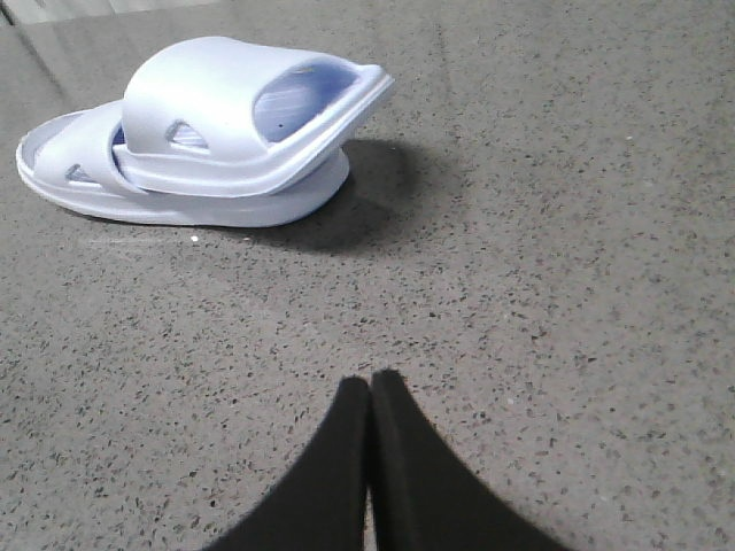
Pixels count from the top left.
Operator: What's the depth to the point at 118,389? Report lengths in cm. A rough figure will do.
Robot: 27 centimeters
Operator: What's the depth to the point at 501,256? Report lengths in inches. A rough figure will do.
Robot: 10 inches
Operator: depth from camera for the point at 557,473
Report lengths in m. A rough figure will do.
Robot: 0.19 meters
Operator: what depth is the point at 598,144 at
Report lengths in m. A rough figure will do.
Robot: 0.31 meters
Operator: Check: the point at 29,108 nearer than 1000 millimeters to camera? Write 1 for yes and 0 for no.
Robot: 1
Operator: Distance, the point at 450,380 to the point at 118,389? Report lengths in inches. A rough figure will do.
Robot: 6 inches
